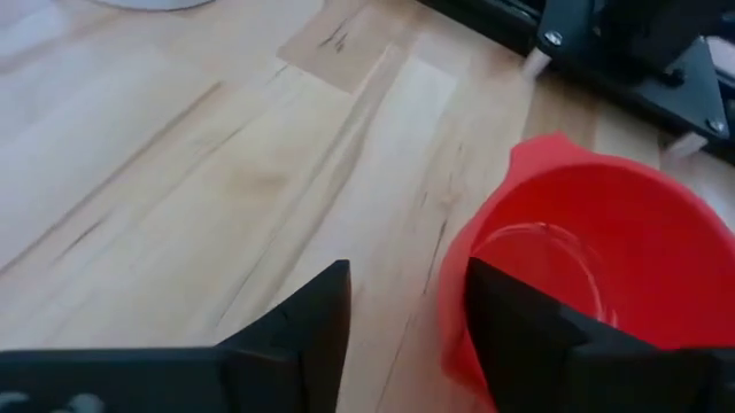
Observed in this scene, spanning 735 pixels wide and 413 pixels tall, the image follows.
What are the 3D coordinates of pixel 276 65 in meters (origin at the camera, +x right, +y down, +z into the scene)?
(-0.044, -0.068, 0.174)

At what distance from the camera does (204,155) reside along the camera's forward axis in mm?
141

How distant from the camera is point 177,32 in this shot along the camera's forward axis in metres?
0.168

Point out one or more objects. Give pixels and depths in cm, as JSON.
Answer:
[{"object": "red cup", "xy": [574, 264], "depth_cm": 14.6}]

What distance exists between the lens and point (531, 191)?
129 mm

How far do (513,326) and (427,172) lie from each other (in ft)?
0.331

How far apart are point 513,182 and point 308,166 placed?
0.079 m

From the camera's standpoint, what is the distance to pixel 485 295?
0.087 m

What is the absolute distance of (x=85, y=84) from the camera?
0.143 metres

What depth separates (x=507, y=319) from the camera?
0.076m

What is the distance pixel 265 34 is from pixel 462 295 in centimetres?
15.7

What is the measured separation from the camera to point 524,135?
196mm

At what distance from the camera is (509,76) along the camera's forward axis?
219 millimetres

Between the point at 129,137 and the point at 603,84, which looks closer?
the point at 129,137

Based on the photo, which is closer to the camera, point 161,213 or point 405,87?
point 161,213

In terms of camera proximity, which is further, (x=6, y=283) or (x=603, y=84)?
(x=603, y=84)

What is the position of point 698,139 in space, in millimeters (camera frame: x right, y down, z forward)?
(192, -42, 215)

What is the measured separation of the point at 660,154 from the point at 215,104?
0.819 ft
